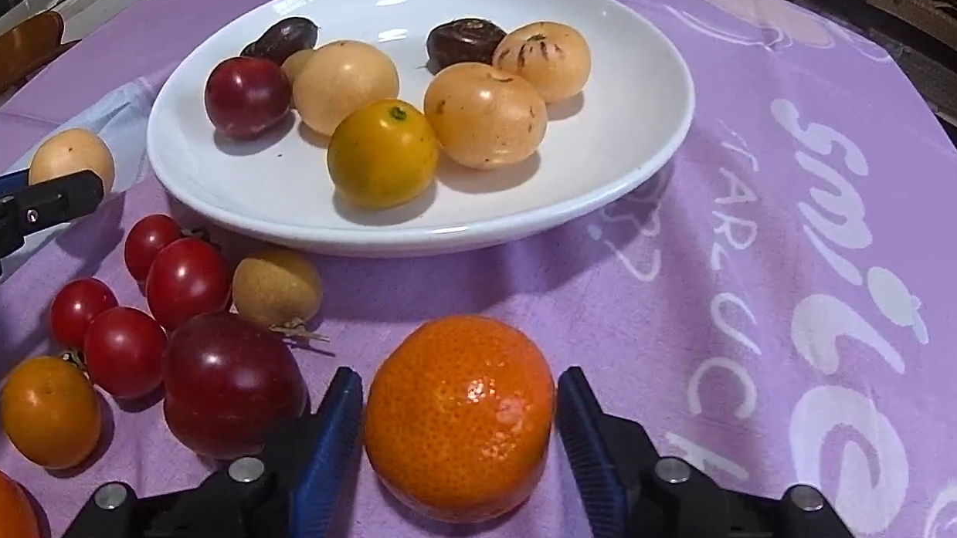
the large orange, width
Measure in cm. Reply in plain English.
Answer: A grasp on the large orange requires a jaw opening of about 4.4 centimetres.
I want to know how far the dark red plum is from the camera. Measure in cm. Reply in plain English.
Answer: The dark red plum sits 10.5 centimetres from the camera.
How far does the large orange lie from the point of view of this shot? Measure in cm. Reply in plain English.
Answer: Looking through the camera, the large orange is about 9.7 centimetres away.
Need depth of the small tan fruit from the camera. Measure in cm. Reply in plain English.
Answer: In this image, the depth of the small tan fruit is roughly 13.7 centimetres.
